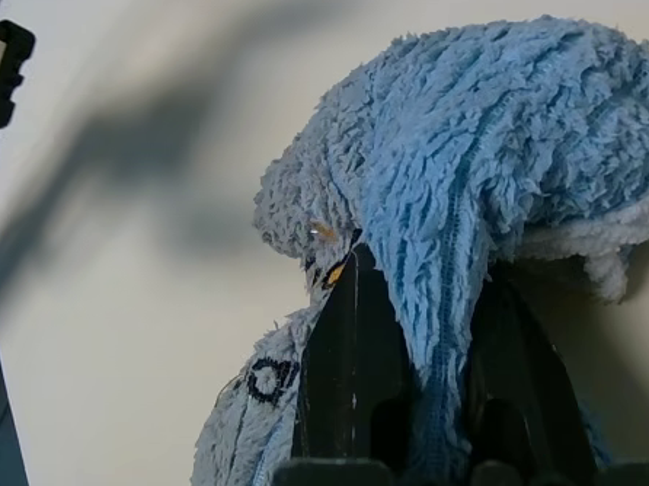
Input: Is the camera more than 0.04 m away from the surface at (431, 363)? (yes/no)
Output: yes
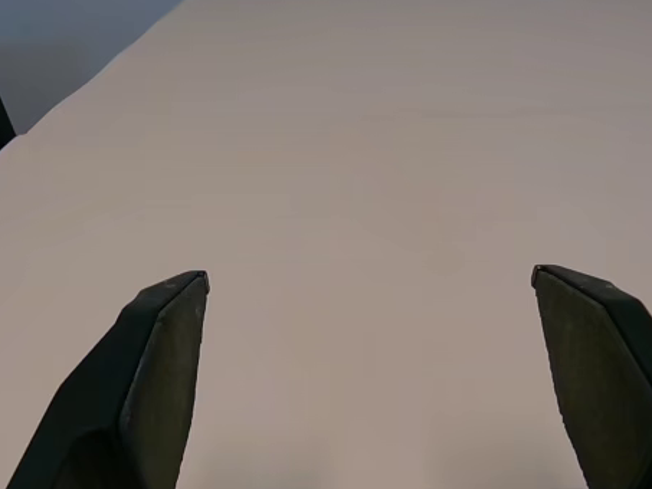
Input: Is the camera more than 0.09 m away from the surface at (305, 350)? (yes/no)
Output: yes
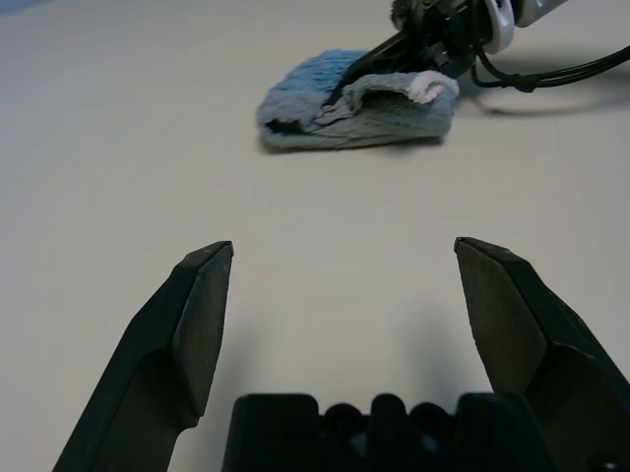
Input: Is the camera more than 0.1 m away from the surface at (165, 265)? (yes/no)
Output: yes
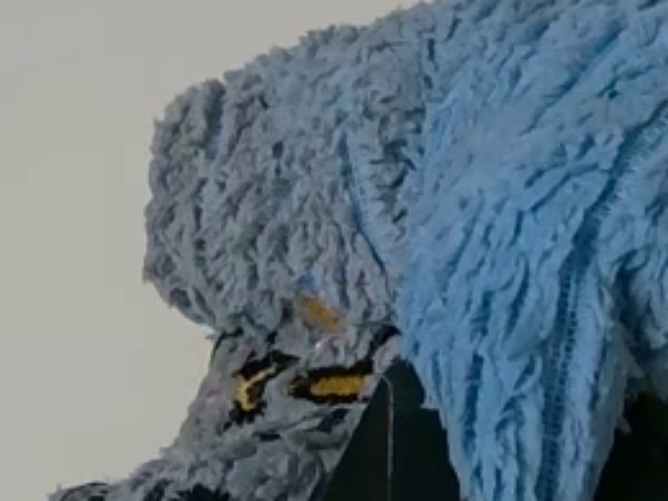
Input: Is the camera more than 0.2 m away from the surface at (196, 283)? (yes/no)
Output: no
